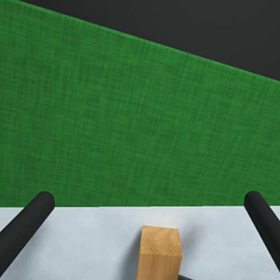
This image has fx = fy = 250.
How far away is the cube at (159, 253) from the hand's fingertips (centimetres)? No need to be exact.
5cm
